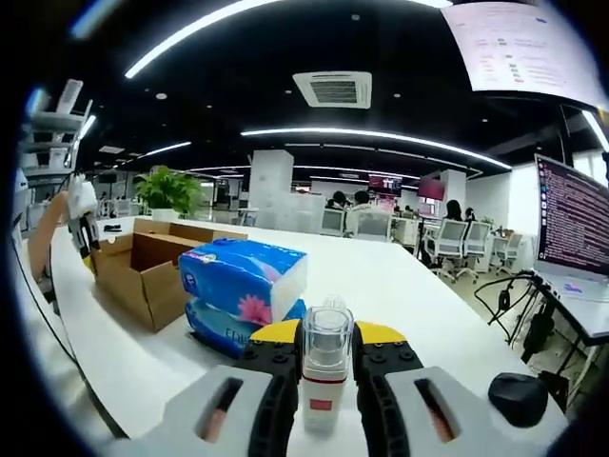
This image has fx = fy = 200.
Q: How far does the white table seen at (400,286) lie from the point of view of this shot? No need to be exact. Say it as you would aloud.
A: forty-seven centimetres
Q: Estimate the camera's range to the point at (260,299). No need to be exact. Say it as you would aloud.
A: seventeen centimetres
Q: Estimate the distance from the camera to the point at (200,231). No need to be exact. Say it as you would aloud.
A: forty-nine centimetres
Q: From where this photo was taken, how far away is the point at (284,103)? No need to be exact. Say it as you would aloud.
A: two hundred seventy-nine centimetres
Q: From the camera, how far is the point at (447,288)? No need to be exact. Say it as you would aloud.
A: forty-six centimetres
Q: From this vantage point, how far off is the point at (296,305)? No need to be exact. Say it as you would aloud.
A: twenty-two centimetres
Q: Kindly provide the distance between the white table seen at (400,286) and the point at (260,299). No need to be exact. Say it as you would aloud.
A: forty-one centimetres
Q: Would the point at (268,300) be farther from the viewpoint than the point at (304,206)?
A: no
